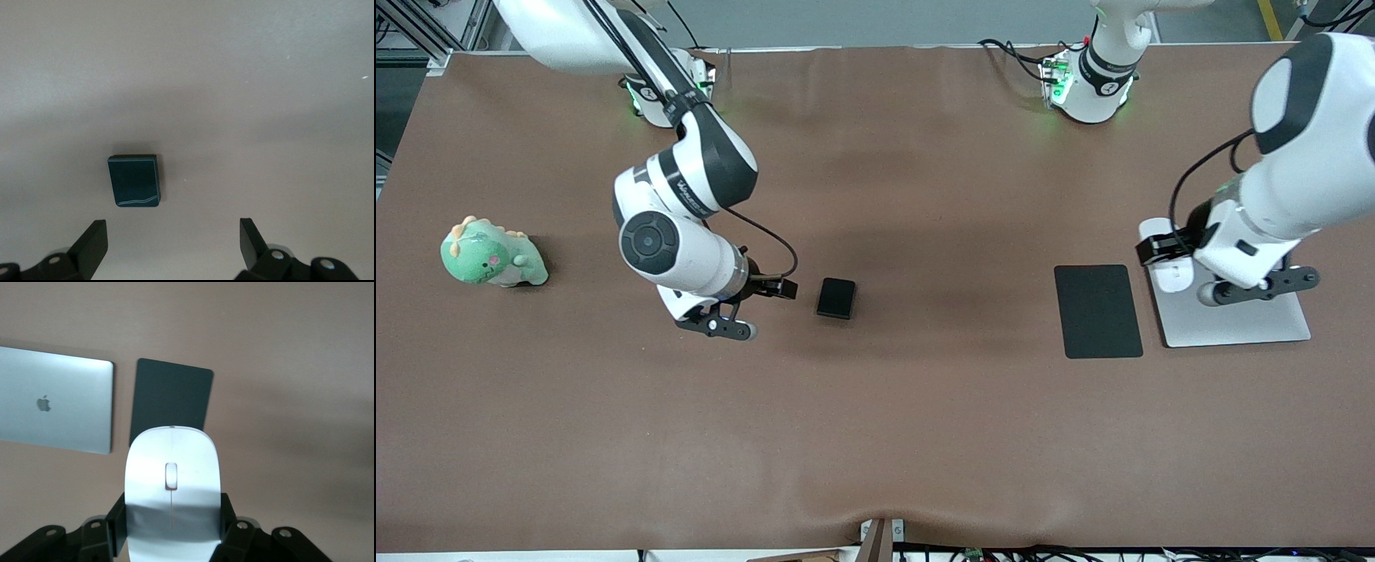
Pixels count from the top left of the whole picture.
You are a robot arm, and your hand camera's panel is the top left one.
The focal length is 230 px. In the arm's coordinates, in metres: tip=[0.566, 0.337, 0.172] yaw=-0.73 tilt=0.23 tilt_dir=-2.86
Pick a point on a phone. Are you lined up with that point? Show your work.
Phone: at (134, 180)
Going straight down, the gripper lands at: (194, 145)
Offset right in the picture ≈ -0.088 m
Offset up in the picture ≈ -0.052 m
Picture right, in the arm's axes = (cos(yaw), sin(yaw)) = (cos(-0.73), sin(-0.73)) = (0.745, -0.667)
Picture up, in the arm's axes = (-sin(yaw), cos(yaw)) = (0.667, 0.745)
Move = offset right × picture right + offset up × picture up = -0.088 × (0.745, -0.667) + (-0.052) × (0.667, 0.745) = (-0.100, 0.020) m
Goal = tip + move = (0.566, 0.337) + (-0.100, 0.020) = (0.466, 0.357) m
Length of the move = √((-0.100)² + 0.020²) = 0.102 m
Lined up (within 0.02 m)? 0.102 ≥ 0.02, so no
